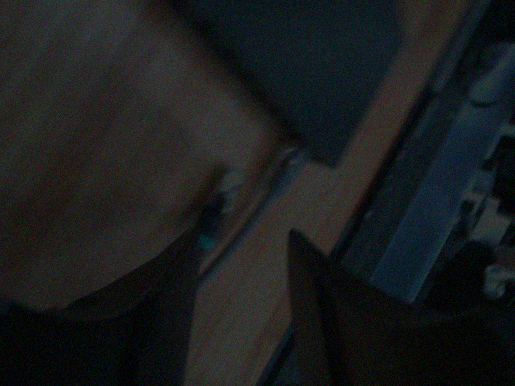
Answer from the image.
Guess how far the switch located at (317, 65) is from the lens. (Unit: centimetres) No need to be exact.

17 cm or so.

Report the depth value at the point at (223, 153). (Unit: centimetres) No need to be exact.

About 18 cm from the camera.

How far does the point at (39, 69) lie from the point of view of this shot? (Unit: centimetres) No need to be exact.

10 cm or so.

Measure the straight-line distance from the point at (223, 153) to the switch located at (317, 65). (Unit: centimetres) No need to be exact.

roughly 6 cm

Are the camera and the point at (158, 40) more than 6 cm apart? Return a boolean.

True

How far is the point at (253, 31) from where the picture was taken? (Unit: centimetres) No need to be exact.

That's 14 cm.

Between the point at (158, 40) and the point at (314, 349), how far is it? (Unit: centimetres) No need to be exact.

It comes to 12 cm.

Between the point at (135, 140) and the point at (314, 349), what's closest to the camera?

The point at (314, 349), I think.

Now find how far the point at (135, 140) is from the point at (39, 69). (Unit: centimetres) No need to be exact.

Roughly 4 cm.

